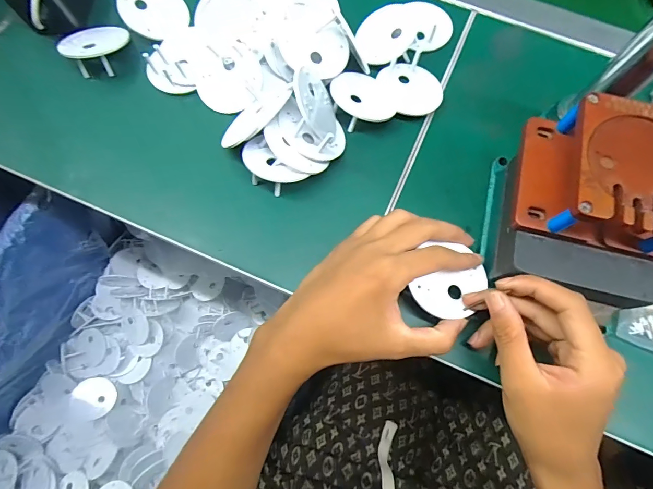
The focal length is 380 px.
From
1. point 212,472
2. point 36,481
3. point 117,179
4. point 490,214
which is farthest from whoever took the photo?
point 36,481

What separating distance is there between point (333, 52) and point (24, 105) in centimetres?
30.2

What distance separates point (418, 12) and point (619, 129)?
9.18 inches

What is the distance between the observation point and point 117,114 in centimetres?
37.2

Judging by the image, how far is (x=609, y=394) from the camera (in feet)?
0.70

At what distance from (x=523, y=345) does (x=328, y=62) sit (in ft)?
0.91

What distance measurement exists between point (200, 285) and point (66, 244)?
193 millimetres

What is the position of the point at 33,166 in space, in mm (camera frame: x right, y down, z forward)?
(-261, -70, 350)

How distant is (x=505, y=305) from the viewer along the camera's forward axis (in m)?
0.25

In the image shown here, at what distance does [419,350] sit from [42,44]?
46.1cm

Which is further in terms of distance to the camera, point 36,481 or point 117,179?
point 36,481

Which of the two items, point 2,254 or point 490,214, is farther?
point 2,254

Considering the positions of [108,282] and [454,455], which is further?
[108,282]

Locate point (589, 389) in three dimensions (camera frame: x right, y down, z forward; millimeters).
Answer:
(152, 84, 214)

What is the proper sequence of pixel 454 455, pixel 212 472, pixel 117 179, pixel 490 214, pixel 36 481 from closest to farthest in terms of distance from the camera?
1. pixel 212 472
2. pixel 490 214
3. pixel 117 179
4. pixel 454 455
5. pixel 36 481

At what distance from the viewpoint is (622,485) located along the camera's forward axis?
508 millimetres

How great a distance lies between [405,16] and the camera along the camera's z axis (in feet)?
1.20

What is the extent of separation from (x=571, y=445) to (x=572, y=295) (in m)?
0.09

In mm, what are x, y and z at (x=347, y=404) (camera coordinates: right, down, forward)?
(26, 192, 455)

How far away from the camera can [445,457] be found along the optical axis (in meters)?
0.45

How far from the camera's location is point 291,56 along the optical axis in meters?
0.33

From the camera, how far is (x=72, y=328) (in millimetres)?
631

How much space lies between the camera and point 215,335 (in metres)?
0.65
